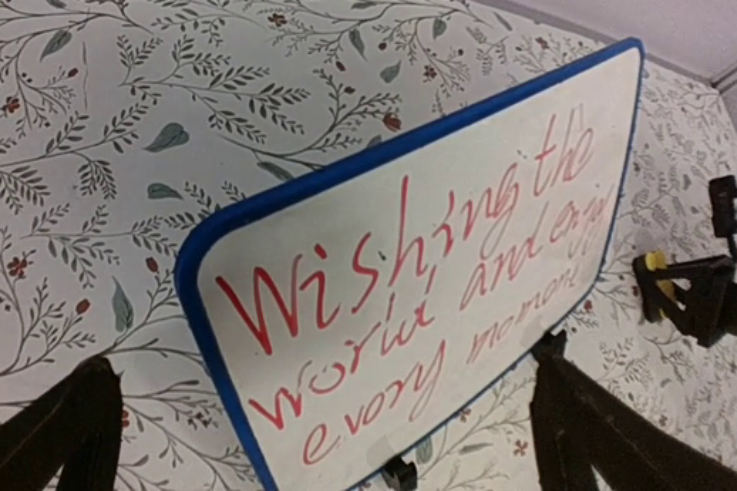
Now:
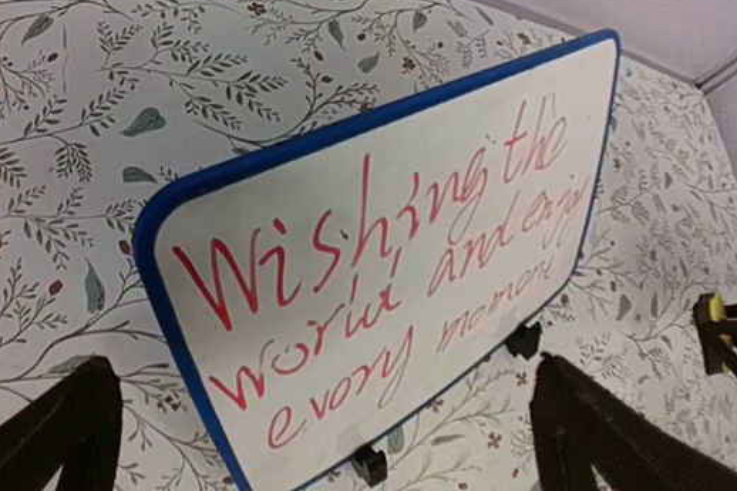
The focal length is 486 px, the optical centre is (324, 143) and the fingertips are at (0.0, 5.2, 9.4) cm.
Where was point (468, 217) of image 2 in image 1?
[500, 231]
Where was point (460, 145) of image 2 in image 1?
[493, 162]
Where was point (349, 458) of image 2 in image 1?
[379, 470]
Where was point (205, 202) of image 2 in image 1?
[248, 232]
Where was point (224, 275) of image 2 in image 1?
[265, 302]
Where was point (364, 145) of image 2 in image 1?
[403, 167]
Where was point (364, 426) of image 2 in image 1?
[396, 438]
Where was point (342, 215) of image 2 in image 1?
[380, 237]
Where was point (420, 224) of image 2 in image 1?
[454, 241]
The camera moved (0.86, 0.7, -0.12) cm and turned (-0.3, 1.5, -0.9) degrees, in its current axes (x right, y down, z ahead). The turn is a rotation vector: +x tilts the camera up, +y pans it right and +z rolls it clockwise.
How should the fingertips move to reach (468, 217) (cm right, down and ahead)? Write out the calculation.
Match in image 1: (500, 231)
Lens distortion: too large to triangulate
Depth by eye: about 21.9 cm
Right of the camera: about 6.8 cm
Down from the camera: about 3.4 cm
From the fingertips = (right, down, depth) - fingertips = (6.8, 3.4, 21.9) - (0.0, 5.2, 9.4) = (6.8, -1.8, 12.5) cm
Is that point where the fingertips would close? no
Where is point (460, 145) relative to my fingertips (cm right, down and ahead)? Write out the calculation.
Match in image 1: (493, 162)
Lens distortion: too large to triangulate
Depth by eye: about 19.7 cm
Right of the camera: about 5.7 cm
Down from the camera: about 0.1 cm
From the fingertips = (right, down, depth) - fingertips = (5.7, 0.1, 19.7) - (0.0, 5.2, 9.4) = (5.7, -5.1, 10.3) cm
Is that point where the fingertips would close? no
